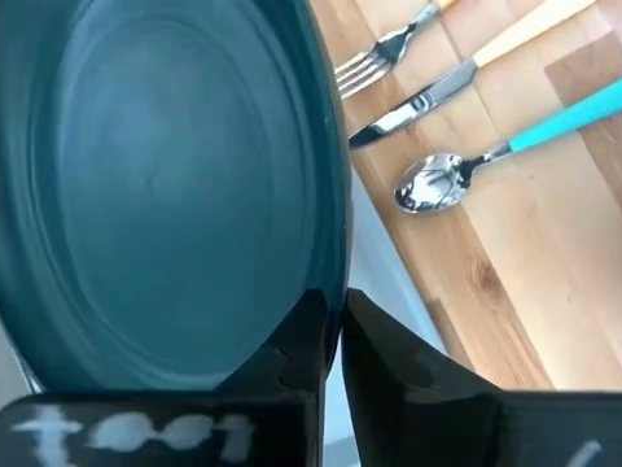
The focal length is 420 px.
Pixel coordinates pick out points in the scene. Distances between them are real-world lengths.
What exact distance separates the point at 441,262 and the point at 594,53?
0.569ft

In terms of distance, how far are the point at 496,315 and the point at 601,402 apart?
29.7 centimetres

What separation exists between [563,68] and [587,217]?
10.4 centimetres

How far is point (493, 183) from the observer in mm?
306

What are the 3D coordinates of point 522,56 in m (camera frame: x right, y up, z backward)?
(0.148, 0.124, -0.298)

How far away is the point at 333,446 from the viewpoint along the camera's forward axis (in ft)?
1.10

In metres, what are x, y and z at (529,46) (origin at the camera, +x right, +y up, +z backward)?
(0.152, 0.131, -0.297)

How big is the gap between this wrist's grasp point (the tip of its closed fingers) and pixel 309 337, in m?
0.03

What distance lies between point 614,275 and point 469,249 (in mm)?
95

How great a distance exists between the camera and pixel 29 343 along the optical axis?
170 millimetres

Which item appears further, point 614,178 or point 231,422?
point 614,178

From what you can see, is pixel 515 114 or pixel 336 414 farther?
pixel 336 414

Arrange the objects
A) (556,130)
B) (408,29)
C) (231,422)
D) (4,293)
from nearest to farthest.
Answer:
(231,422), (4,293), (556,130), (408,29)

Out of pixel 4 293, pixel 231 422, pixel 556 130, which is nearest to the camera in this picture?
pixel 231 422

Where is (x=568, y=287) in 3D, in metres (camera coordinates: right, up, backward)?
(0.180, -0.038, -0.296)

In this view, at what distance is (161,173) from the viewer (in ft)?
0.52

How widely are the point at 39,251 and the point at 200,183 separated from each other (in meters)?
0.08

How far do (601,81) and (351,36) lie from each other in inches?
6.94

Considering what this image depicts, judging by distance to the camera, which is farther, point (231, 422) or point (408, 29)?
point (408, 29)

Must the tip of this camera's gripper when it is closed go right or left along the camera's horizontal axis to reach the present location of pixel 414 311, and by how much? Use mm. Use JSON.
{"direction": "right", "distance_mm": 66}

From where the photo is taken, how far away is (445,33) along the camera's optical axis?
310mm

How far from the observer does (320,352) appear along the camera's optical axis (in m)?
0.07

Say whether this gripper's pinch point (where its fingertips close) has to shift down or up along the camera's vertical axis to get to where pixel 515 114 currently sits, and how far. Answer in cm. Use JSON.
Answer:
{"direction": "up", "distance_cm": 10.4}

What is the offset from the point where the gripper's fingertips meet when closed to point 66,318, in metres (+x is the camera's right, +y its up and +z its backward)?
(-0.111, -0.016, -0.065)

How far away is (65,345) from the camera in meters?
0.17

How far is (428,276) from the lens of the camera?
31.9 centimetres

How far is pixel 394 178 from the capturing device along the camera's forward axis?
32.2 cm
